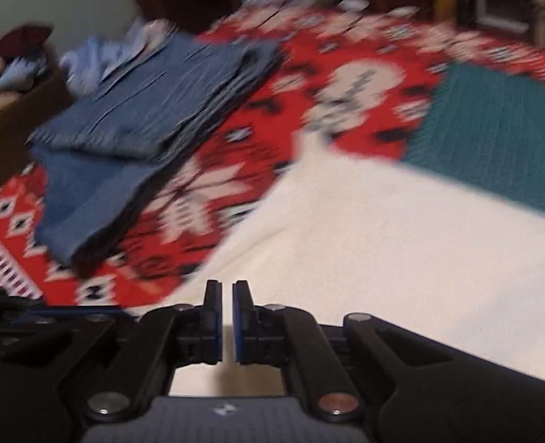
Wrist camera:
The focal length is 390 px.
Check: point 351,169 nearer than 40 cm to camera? Yes
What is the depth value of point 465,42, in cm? 37.0 cm
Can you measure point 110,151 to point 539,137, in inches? 13.8 in
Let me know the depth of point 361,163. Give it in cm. 24.6 cm
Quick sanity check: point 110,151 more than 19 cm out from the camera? Yes
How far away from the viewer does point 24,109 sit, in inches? 34.7 in
